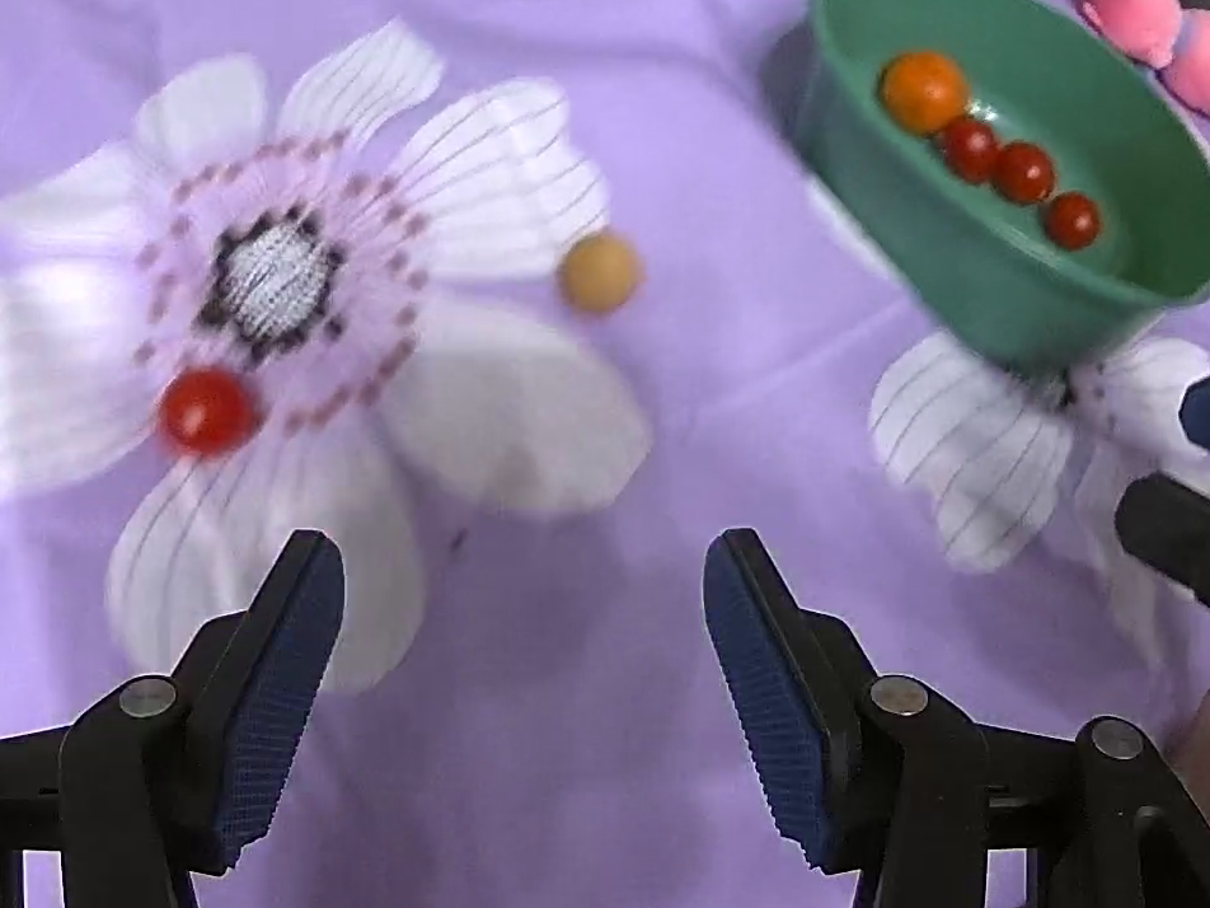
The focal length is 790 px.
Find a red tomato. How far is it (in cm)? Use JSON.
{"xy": [207, 410], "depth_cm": 20.8}
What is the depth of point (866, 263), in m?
0.247
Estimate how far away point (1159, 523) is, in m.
0.112
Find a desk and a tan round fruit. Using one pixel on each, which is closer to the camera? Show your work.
Desk: at (665, 743), depth ≈ 18.0 cm
Tan round fruit: at (601, 272), depth ≈ 24.8 cm
Compare the depths: 18.0 < 24.8
Closer to the camera: desk
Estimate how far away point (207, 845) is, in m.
0.061
